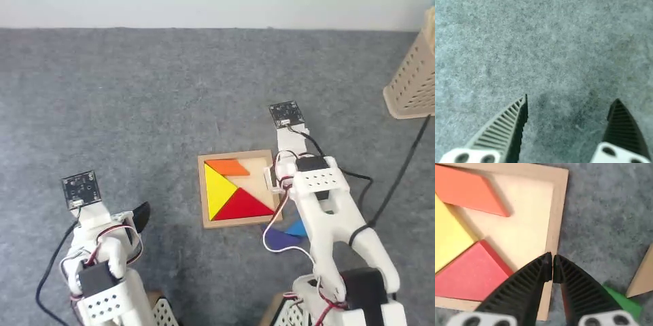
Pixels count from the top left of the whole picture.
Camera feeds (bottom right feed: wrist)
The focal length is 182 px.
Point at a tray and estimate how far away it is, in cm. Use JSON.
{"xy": [560, 205], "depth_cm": 13.8}
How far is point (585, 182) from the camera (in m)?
0.144
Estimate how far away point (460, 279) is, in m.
0.145
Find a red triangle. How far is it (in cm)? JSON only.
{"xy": [472, 275], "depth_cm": 14.4}
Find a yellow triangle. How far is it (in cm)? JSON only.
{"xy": [448, 237], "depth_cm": 14.0}
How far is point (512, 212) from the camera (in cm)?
14.5
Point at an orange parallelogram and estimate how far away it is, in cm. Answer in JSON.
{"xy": [468, 189], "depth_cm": 13.5}
